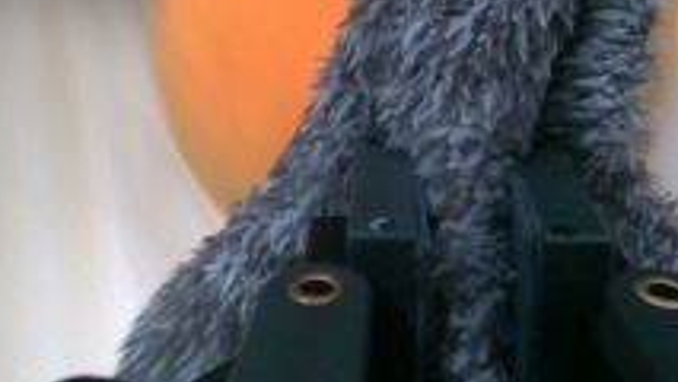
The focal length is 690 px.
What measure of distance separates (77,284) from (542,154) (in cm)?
14.8

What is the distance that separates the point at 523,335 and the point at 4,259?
0.565 feet

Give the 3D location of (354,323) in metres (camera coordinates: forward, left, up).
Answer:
(0.063, -0.002, -0.012)

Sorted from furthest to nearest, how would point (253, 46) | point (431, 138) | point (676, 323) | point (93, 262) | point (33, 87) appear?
point (33, 87), point (93, 262), point (253, 46), point (431, 138), point (676, 323)

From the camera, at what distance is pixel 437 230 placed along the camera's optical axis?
0.08 m

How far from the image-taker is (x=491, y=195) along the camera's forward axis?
8.1cm

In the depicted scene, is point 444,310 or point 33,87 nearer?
point 444,310

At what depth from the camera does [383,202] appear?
76 millimetres

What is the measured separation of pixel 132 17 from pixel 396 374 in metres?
0.22

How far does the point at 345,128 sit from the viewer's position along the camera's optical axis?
0.09 meters

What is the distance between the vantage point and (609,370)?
6.6 cm

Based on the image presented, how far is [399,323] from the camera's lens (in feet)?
0.24

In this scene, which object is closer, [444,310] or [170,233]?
[444,310]

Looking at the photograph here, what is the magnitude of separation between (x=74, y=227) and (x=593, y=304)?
6.72 inches

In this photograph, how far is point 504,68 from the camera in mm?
81

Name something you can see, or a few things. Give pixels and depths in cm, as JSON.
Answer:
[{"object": "ball", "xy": [297, 14], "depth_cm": 11.9}, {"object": "fur", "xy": [504, 97], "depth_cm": 8.1}]

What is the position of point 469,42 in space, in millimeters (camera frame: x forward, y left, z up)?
(81, -16, 18)

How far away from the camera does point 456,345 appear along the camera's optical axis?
3.08 inches
